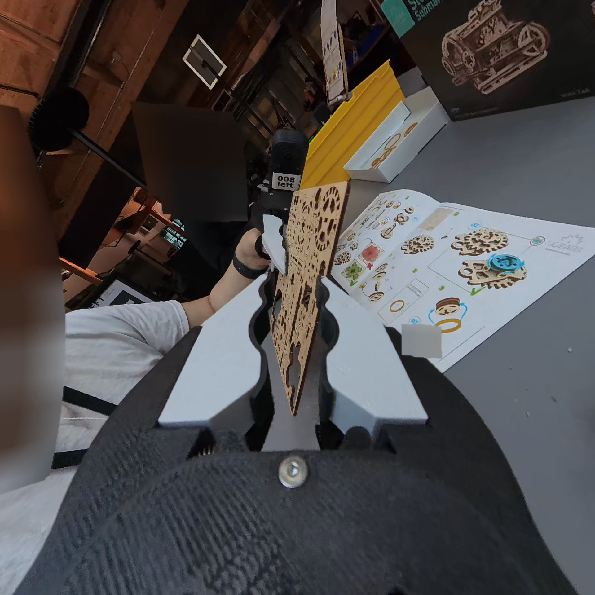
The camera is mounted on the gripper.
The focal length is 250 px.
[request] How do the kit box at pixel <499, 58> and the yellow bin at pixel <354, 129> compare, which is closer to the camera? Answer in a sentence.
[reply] Between the kit box at pixel <499, 58> and the yellow bin at pixel <354, 129>, the lens is nearest to the kit box.
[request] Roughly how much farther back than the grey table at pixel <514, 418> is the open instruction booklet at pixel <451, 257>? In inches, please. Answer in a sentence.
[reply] The open instruction booklet at pixel <451, 257> is more remote from the camera than the grey table at pixel <514, 418> by 3.5 in.
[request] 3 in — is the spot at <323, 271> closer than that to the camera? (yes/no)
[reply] No.
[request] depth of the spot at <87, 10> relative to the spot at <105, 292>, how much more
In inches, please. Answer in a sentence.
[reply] Along the optical axis, the spot at <87, 10> is offset behind the spot at <105, 292> by 65.7 in.
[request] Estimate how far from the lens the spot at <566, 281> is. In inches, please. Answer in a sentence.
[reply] From where the picture was taken, the spot at <566, 281> is about 5.8 in away.
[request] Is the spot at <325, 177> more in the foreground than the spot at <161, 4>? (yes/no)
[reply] Yes.
